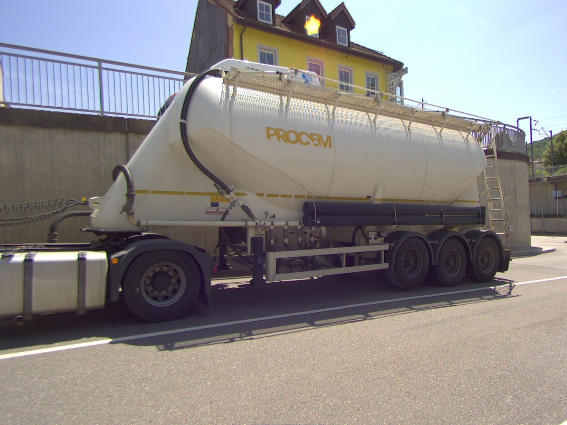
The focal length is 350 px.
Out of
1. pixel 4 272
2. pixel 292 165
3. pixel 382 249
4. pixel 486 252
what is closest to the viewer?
pixel 4 272

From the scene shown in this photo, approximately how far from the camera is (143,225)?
5504 mm

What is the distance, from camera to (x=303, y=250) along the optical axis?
5.90m

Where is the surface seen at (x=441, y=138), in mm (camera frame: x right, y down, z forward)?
(3505, -1584, 7642)

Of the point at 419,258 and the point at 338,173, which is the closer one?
the point at 338,173

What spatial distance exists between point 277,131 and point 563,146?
78.0 metres

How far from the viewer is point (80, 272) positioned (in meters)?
4.38

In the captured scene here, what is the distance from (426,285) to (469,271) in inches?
56.4

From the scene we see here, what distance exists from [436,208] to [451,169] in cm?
90

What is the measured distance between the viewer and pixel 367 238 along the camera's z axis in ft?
24.6

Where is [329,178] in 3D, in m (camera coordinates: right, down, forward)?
(0.82, -0.58, 6.22)

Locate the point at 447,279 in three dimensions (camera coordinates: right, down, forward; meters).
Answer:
(3.90, 1.54, 8.19)

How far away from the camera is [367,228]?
7586 mm

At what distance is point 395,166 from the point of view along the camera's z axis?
271 inches

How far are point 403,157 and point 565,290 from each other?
4410 mm

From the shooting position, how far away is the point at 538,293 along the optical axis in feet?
22.4

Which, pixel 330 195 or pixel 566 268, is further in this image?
pixel 566 268

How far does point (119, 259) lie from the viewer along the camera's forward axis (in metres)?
4.59

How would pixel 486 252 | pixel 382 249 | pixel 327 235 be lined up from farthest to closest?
pixel 486 252
pixel 382 249
pixel 327 235

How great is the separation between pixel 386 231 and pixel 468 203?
305 centimetres

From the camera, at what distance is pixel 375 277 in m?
8.24

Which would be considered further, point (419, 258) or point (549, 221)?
point (549, 221)

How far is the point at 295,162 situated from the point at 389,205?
7.80 ft
